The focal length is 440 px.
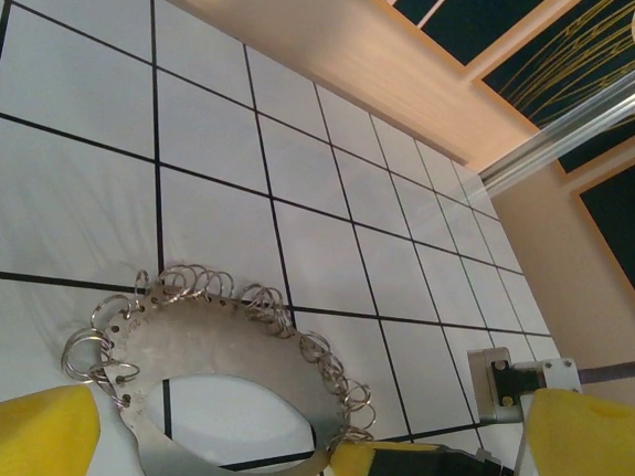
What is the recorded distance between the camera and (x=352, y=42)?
52.3 cm

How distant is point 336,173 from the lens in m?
0.46

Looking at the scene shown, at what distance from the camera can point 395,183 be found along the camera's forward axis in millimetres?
543

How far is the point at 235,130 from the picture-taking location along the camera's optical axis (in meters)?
0.38

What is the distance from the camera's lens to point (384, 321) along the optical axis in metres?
0.39

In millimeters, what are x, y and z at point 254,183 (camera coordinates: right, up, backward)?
(-52, 45, -364)

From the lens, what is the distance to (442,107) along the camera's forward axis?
65.7cm

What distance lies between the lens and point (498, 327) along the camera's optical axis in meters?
0.54

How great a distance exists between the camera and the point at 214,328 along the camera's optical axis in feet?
0.88

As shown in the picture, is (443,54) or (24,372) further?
(443,54)

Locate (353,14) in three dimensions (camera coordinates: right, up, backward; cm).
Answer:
(4.0, 24.9, -49.2)

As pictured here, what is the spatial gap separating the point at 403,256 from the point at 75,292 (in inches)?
12.94

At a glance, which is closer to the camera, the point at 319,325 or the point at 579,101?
the point at 319,325

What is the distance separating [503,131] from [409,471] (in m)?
0.65

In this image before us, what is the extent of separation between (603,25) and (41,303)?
0.71 metres

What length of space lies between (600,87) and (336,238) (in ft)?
1.87

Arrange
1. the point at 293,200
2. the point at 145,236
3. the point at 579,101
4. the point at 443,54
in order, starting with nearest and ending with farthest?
the point at 145,236 → the point at 293,200 → the point at 443,54 → the point at 579,101

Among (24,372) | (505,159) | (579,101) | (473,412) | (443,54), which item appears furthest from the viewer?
(505,159)

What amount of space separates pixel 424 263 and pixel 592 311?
373 mm

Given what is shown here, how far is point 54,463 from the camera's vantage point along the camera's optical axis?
78 mm

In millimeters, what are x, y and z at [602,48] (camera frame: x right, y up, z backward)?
(397, 265, -622)

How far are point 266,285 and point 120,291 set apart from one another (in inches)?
4.17
